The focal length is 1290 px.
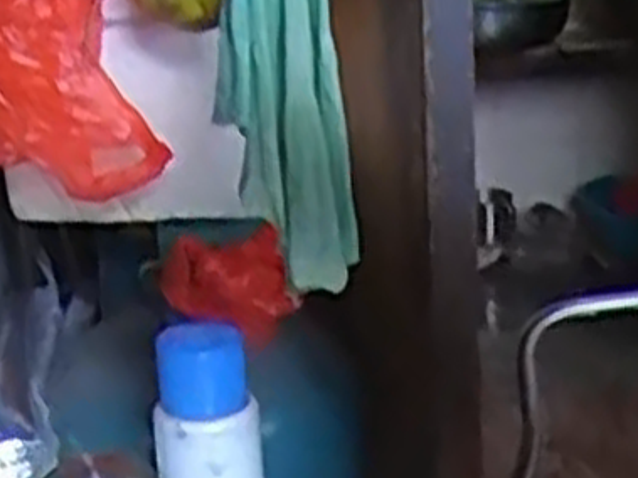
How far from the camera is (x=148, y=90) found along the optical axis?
1090 millimetres

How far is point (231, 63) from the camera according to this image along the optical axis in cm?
92.3

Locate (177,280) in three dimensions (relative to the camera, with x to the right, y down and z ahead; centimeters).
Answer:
(-13.0, 3.8, 118.1)

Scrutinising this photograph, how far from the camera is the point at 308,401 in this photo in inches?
48.44

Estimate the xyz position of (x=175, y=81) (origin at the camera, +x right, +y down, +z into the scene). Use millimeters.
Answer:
(-123, -135, 1103)

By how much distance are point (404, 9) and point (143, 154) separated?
278mm

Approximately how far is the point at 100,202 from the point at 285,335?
0.224 meters

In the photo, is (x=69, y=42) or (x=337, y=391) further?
(x=337, y=391)

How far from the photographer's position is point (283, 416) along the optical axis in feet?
3.987

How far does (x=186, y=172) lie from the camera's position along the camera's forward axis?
112.3 cm

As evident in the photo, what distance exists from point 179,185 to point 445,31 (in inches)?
10.56

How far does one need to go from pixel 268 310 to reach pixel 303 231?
0.980 feet

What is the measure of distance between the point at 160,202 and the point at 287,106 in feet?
0.863

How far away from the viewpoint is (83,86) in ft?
3.471

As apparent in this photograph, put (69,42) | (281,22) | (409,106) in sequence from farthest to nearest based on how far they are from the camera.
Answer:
(409,106)
(69,42)
(281,22)

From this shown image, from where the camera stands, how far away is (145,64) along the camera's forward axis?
111.3 centimetres

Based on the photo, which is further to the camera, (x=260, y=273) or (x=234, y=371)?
(x=260, y=273)

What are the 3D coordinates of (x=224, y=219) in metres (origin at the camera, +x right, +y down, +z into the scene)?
(-0.088, -0.018, 1.206)

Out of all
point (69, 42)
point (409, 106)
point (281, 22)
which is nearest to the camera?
point (281, 22)

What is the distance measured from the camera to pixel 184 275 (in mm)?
1182

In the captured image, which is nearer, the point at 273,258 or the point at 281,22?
the point at 281,22

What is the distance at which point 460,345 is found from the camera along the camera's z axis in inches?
46.15

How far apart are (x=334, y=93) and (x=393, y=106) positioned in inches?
9.58
